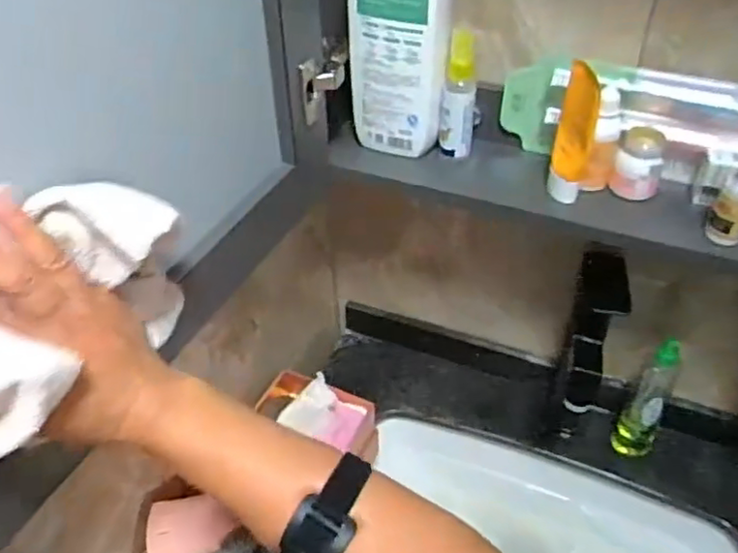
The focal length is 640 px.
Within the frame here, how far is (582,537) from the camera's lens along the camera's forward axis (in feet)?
2.70

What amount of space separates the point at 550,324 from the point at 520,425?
172 millimetres

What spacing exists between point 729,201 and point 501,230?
1.033ft

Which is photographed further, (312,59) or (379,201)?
(379,201)

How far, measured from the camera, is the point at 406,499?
0.39m

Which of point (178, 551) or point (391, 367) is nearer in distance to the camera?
point (178, 551)

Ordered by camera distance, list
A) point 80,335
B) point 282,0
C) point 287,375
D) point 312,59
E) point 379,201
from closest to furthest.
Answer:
1. point 80,335
2. point 282,0
3. point 312,59
4. point 287,375
5. point 379,201

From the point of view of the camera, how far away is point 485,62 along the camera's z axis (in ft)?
2.07

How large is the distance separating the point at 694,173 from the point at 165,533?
1.982 feet

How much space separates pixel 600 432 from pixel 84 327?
679 millimetres

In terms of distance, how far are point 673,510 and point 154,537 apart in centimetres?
59.8

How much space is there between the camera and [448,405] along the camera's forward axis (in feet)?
3.08

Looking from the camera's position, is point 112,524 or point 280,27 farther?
point 112,524

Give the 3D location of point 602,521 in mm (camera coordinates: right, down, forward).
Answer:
(297, 310, 817)

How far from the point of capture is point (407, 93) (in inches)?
23.73

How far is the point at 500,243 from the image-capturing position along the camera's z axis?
2.700 ft

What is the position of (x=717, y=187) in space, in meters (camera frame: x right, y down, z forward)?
(0.301, -0.077, 0.546)

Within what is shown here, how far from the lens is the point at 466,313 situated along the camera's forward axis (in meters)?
0.90

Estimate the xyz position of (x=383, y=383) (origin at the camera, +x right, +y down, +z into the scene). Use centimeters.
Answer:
(2.2, 15.7, 95.4)

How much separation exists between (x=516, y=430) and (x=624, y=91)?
20.33 inches

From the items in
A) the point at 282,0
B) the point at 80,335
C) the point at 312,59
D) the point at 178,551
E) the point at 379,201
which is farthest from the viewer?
the point at 379,201

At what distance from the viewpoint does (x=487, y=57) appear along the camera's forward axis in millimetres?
629

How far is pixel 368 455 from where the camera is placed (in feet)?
2.60
